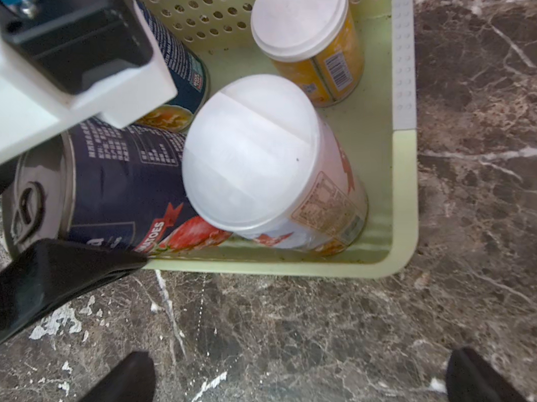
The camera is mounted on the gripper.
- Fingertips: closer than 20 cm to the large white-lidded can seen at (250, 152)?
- yes
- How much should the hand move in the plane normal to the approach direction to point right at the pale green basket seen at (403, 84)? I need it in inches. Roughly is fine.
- You'd move 2 in right and 2 in up.
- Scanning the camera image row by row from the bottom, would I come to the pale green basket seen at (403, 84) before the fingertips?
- No.
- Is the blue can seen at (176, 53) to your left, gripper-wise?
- yes
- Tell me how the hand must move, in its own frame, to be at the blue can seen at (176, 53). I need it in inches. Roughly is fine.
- It's 4 in left, 2 in up and 9 in forward in the gripper's frame.
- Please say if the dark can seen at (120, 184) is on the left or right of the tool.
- Going by the photo, left.
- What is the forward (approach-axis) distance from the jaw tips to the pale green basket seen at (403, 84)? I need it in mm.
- Approximately 108 mm.
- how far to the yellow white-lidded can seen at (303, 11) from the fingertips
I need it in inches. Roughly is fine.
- 8 in from the fingertips.
